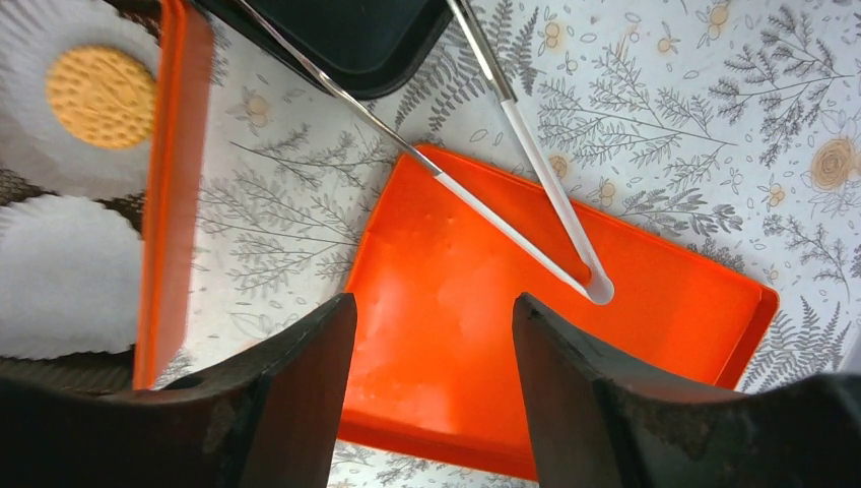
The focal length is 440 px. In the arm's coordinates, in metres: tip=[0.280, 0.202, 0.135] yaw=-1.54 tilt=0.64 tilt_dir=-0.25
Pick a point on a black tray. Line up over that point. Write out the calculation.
Black tray: at (366, 38)
Where the gripper would land: (392, 225)
Error right in the image ≈ -0.011 m
Error up in the image ≈ 0.106 m
Image right, in the arm's axes = (cos(yaw), sin(yaw)) = (cos(-1.54), sin(-1.54)) = (0.031, -1.000)
Image up, in the arm's axes = (-sin(yaw), cos(yaw)) = (1.000, 0.031)
Move = error right × image right + error up × image up = -0.011 × (0.031, -1.000) + 0.106 × (1.000, 0.031) = (0.106, 0.014) m
Target = tip + move = (0.280, 0.202) + (0.106, 0.014) = (0.386, 0.216) m
Length of the move = √(0.106² + 0.014²) = 0.107 m
Lined up already (within 0.02 m)? 0.107 ≥ 0.02, so no
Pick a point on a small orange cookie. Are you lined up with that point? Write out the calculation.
Small orange cookie: at (100, 81)
Where the gripper would land: (392, 225)
Error right in the image ≈ -0.140 m
Error up in the image ≈ 0.081 m
Image right, in the arm's axes = (cos(yaw), sin(yaw)) = (cos(-1.54), sin(-1.54)) = (0.031, -1.000)
Image up, in the arm's axes = (-sin(yaw), cos(yaw)) = (1.000, 0.031)
Move = error right × image right + error up × image up = -0.140 × (0.031, -1.000) + 0.081 × (1.000, 0.031) = (0.077, 0.143) m
Target = tip + move = (0.280, 0.202) + (0.077, 0.143) = (0.357, 0.345) m
Length of the move = √(0.077² + 0.143²) = 0.162 m
Lined up (within 0.02 m)? 0.162 ≥ 0.02, so no
